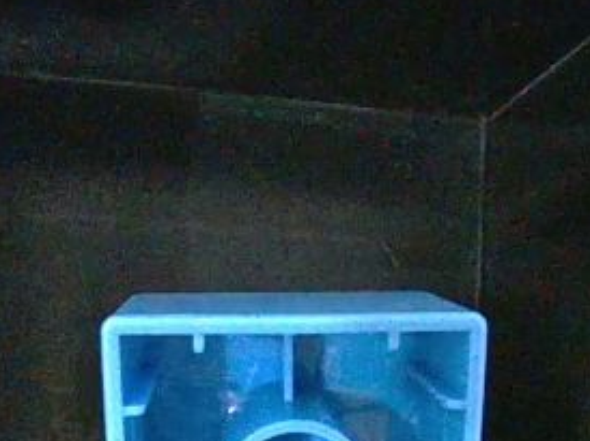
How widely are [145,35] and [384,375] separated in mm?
75

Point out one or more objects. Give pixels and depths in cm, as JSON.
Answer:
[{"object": "black bin", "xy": [244, 39], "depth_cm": 13.6}]

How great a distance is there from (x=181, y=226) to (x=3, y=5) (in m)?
0.047

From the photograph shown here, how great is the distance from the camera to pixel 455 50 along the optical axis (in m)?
0.137

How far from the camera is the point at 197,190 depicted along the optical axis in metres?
0.154

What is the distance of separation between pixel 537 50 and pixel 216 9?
1.96 inches

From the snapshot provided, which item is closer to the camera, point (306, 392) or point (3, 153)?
point (306, 392)

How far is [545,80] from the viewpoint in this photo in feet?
0.466

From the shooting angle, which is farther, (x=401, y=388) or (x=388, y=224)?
(x=388, y=224)

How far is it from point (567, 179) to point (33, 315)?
9.1cm

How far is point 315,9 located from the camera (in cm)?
12.6

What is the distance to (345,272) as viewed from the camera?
0.155 m

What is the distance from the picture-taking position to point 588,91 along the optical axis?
0.128m

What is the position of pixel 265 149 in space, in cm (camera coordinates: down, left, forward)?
(-1.3, 0.5, 15.7)

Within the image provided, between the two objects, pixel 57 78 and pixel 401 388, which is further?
pixel 57 78

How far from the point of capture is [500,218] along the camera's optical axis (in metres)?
0.154

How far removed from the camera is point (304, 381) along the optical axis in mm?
85

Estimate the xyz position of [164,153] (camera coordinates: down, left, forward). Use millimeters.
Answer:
(-12, 24, 154)
